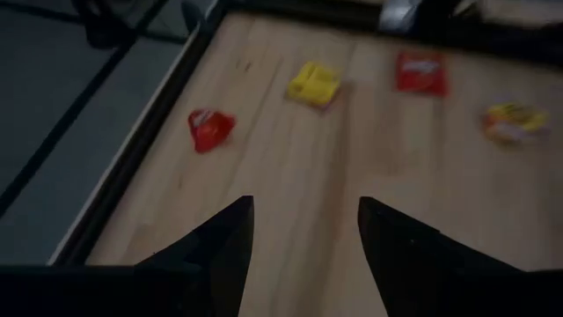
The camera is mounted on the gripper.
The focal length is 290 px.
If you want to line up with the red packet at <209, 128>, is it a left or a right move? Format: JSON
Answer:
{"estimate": "left"}
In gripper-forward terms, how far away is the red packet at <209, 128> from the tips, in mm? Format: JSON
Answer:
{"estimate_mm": 289}
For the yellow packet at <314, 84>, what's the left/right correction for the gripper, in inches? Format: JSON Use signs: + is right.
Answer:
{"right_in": 1.4}
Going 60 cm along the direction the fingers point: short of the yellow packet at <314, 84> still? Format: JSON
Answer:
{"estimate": false}
